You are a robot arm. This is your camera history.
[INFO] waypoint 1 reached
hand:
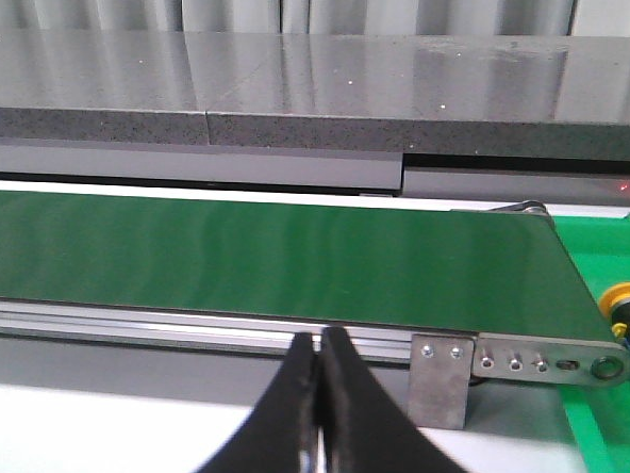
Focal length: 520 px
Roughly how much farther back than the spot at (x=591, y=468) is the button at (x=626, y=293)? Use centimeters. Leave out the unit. 12.3
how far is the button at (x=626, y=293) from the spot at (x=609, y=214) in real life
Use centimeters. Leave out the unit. 20.9
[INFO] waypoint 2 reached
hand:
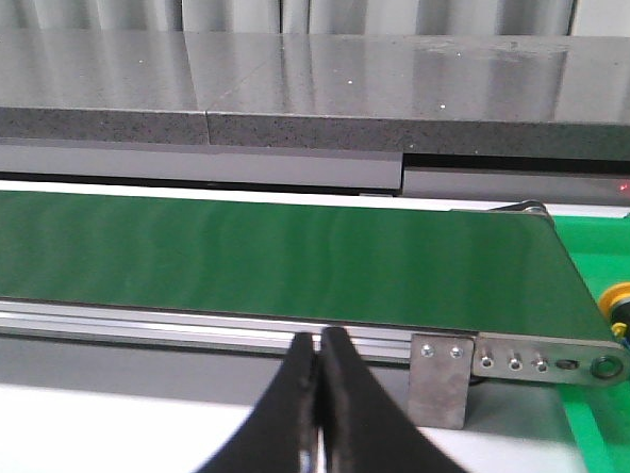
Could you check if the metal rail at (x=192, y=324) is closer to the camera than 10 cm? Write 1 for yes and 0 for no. 0
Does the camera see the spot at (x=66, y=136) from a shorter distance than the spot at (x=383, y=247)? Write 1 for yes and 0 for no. 0
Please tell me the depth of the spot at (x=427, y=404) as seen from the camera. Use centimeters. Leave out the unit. 31.4
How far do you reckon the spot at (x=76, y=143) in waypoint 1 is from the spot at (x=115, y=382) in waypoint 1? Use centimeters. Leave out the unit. 37.5
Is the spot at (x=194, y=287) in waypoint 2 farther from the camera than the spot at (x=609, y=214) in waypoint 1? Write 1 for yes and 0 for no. 0
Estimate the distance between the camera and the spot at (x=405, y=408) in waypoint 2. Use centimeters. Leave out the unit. 32.6
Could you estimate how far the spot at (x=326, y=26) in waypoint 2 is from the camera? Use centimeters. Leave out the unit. 113.5
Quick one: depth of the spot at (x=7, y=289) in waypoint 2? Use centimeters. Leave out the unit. 33.0
